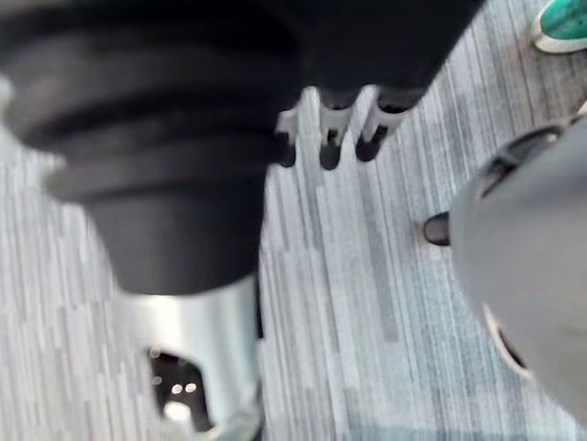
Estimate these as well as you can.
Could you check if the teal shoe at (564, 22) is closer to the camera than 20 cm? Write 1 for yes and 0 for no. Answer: 0
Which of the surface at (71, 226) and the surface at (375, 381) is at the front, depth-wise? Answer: The surface at (375, 381)
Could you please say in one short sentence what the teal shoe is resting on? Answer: The teal shoe is on the grey striped floor.
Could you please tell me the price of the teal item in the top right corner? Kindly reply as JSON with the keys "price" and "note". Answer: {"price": null, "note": "The price can't be told from the photo."}
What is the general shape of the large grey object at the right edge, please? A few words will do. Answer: Rounded, with a curved outline
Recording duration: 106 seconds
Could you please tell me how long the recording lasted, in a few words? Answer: 106 seconds
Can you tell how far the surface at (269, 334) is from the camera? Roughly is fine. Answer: Approximately 64 cm
